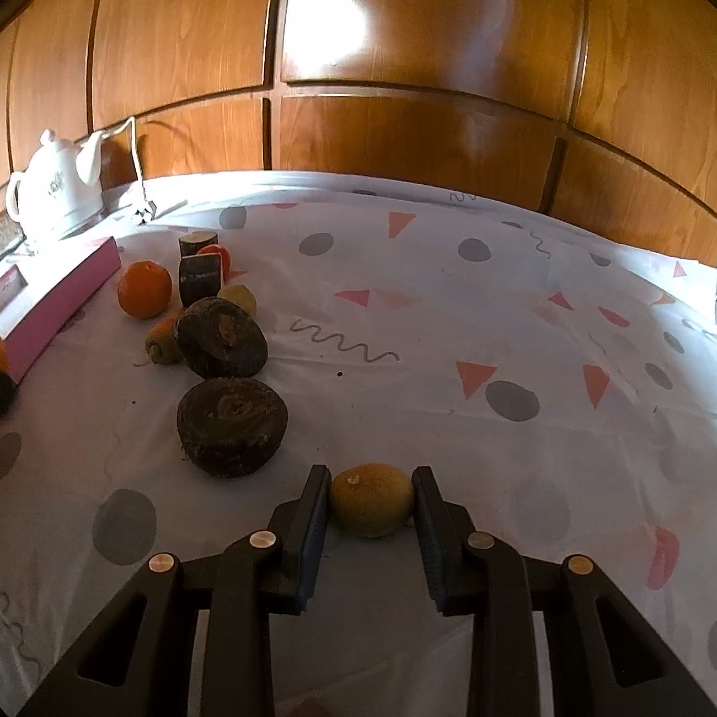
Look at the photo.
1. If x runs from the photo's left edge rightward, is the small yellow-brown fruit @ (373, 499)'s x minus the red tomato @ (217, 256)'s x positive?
yes
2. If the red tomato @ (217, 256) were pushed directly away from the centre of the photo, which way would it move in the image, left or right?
left
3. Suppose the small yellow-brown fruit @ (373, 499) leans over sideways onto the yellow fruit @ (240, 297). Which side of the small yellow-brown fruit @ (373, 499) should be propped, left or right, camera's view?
left
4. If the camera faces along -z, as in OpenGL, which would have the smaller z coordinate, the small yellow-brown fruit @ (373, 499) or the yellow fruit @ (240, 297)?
the yellow fruit
